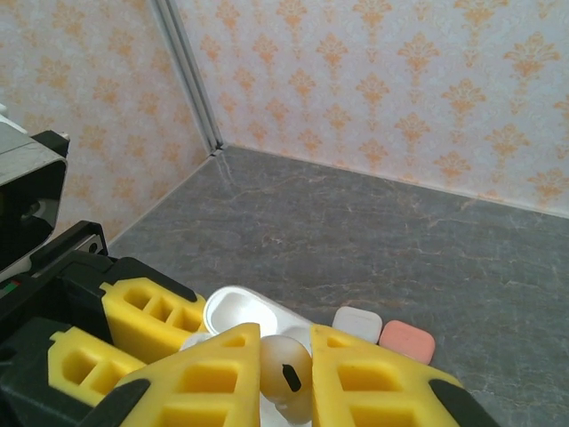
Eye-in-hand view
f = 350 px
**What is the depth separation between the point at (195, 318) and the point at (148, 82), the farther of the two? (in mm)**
Around 579 mm.

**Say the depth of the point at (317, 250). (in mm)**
Around 557 mm.

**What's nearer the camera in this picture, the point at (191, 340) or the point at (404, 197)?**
The point at (191, 340).

